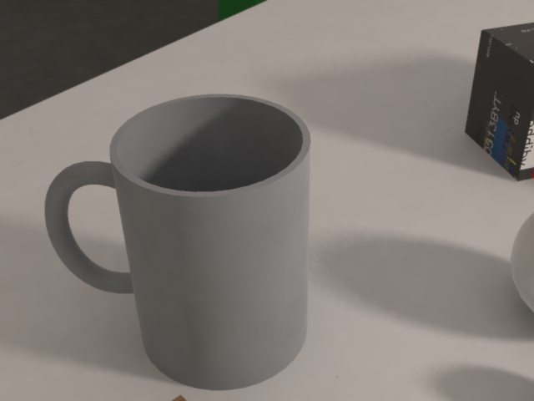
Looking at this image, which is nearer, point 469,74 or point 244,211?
point 244,211

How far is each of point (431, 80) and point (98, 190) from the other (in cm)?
27.3

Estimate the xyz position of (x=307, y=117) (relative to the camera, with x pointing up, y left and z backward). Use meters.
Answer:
(0.059, -0.029, -0.502)

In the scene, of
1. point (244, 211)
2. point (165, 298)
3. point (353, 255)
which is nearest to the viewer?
point (244, 211)

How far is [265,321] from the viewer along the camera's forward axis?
288 millimetres

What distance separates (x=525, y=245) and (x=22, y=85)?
183.0 cm

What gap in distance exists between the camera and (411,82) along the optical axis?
54.4 cm

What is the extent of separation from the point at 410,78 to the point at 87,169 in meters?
0.331

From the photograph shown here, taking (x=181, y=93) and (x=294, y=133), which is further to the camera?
(x=181, y=93)

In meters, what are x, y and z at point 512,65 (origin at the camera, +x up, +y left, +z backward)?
(0.079, -0.144, -0.412)

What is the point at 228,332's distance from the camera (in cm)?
28.4

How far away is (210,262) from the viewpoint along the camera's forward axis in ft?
0.861

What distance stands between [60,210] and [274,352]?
0.361ft

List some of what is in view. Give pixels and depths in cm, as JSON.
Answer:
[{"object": "mug", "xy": [205, 245], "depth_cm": 25.8}]

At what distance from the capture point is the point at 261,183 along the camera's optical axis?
25.1 cm

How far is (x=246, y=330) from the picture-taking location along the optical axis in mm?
286

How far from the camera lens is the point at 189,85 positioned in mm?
548

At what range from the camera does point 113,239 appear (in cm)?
39.2
